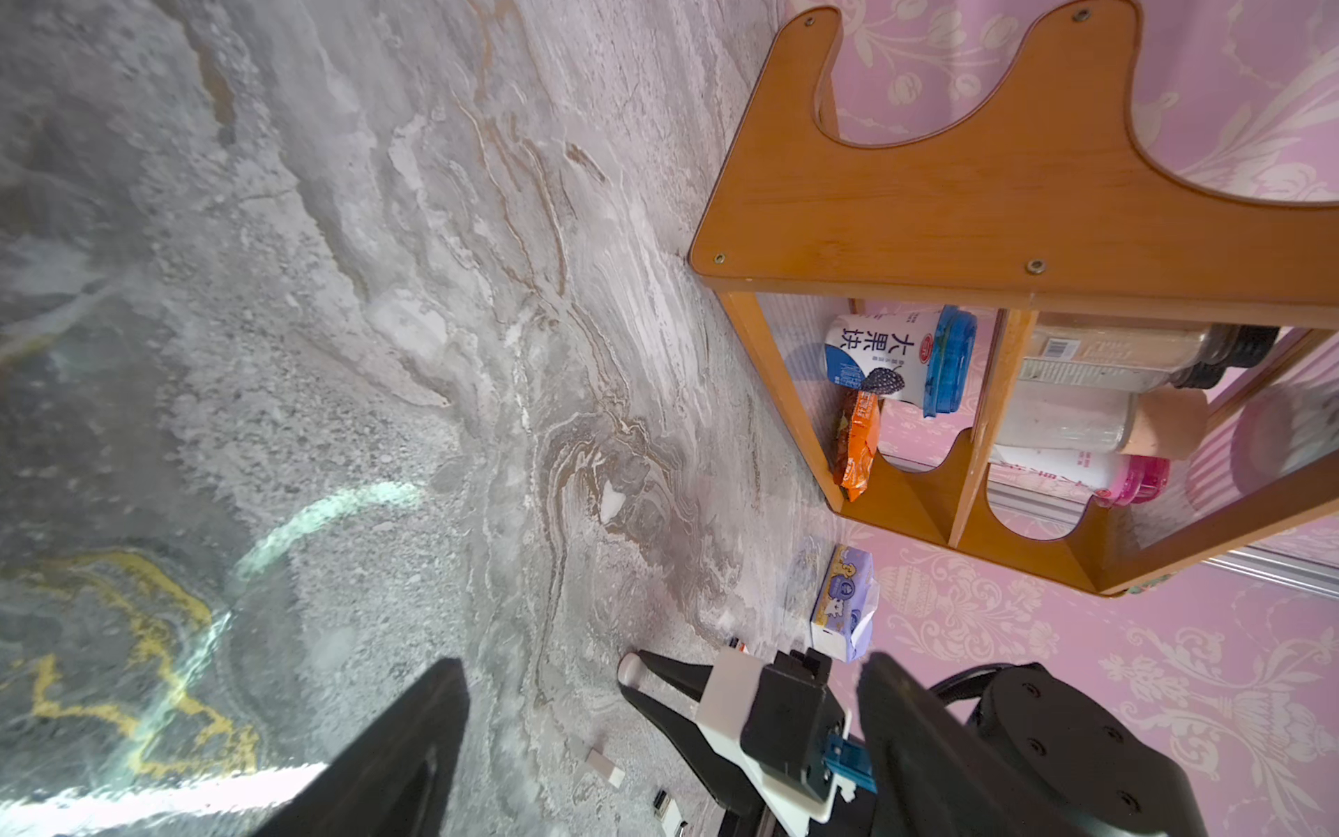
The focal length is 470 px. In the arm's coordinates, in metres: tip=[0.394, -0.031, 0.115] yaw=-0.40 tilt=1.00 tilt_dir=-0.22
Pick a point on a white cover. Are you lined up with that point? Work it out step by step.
White cover: at (632, 667)
Where the gripper would land if it went straight down: (397, 523)
Error right in the picture ≈ 0.108 m
Error up in the picture ≈ -0.141 m
Picture right, in the arm's axes = (cos(yaw), sin(yaw)) = (cos(-0.40), sin(-0.40)) = (0.921, -0.389)
Picture up, in the arm's axes = (-sin(yaw), cos(yaw)) = (0.389, 0.921)
Move = error right * picture right + error up * picture up = 0.108 * (0.921, -0.389) + (-0.141) * (0.389, 0.921) = (0.045, -0.172) m
Goal = tip + move = (0.394, -0.031) + (0.045, -0.172) = (0.439, -0.203) m
Length of the move = sqrt(0.045^2 + (-0.172)^2) = 0.178 m
Lined up (within 0.02 m)? 0.178 >= 0.02, so no
